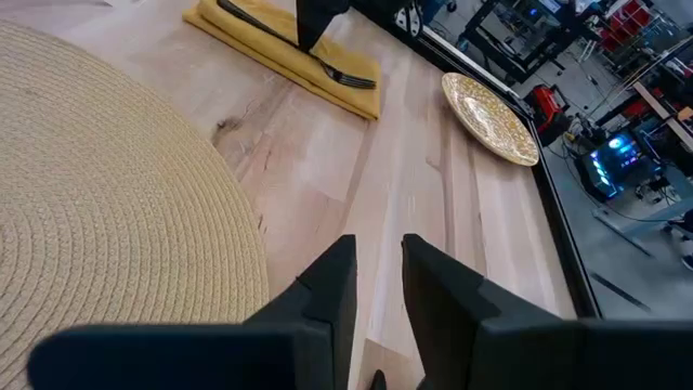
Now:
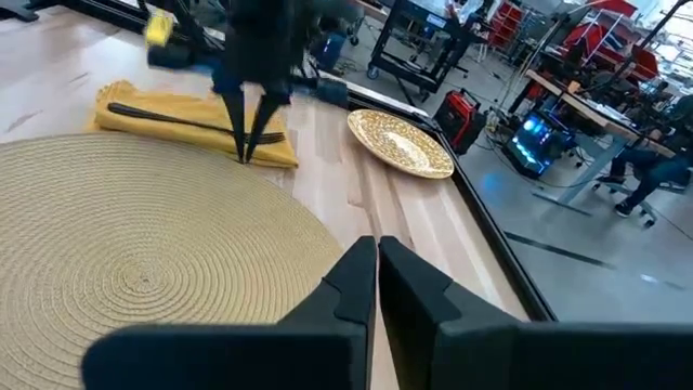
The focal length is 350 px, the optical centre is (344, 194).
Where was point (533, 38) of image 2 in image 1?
[652, 49]
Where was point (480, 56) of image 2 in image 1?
[582, 56]
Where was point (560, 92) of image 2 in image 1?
[667, 116]
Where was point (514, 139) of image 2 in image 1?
[593, 154]
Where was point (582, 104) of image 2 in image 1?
[688, 135]
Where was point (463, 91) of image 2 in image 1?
[554, 88]
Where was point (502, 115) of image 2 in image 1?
[588, 125]
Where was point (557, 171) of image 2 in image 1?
[629, 200]
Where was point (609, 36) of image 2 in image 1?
out of view
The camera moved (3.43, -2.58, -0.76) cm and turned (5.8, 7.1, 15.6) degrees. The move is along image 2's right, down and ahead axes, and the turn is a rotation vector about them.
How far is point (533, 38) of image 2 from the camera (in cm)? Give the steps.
In image 1: (652, 49)
Lens distortion: small
With the camera's turn undone = (652, 49) rotated by (-5.8, -7.1, -15.6) degrees = (534, 37)
Shift in x = 534 - 533 = 1 px, too small to triangulate
Estimated depth ≈ 366.6 cm
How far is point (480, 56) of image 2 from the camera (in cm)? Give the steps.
In image 1: (582, 56)
Lens distortion: small
With the camera's turn undone = (582, 56) rotated by (-5.8, -7.1, -15.6) degrees = (480, 56)
Shift in x = 480 - 480 = 0 px, too small to triangulate
Estimated depth ≈ 409.4 cm
